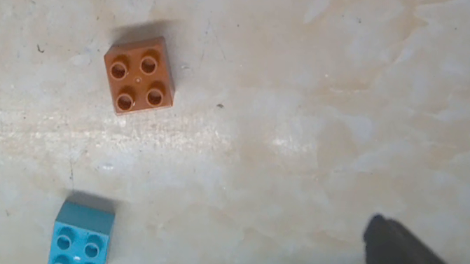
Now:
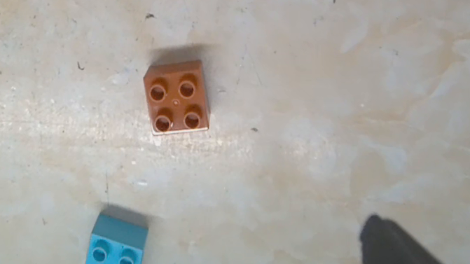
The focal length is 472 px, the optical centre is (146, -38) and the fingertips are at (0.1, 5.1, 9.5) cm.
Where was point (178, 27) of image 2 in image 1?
[140, 4]
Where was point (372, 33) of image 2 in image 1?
[335, 1]
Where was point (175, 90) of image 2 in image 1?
[137, 67]
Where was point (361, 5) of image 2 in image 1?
out of view
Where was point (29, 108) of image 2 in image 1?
out of view
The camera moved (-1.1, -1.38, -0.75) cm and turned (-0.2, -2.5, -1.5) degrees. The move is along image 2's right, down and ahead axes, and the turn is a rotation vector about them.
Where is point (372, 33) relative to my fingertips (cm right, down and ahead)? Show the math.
Same point in image 1: (335, 1)
Lens distortion: small, but non-square pixels can throw off triangulation
Depth ≈ 24.8 cm
Right of the camera ≈ 11.9 cm
Down from the camera ≈ 3.4 cm
From the fingertips = (right, down, depth) − fingertips = (11.9, 3.4, 24.8) − (0.1, 5.1, 9.5) = (11.8, -1.7, 15.3) cm
Between the fingers? no
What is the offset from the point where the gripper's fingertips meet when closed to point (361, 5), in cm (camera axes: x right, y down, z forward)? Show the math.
Same point in image 1: out of view, so can't triangulate
Depth ≈ 24.7 cm
Right of the camera ≈ 11.3 cm
Down from the camera ≈ 2.1 cm
From the fingertips = (right, down, depth) − fingertips = (11.3, 2.1, 24.7) − (0.1, 5.1, 9.5) = (11.2, -3.0, 15.2) cm
Between the fingers? no
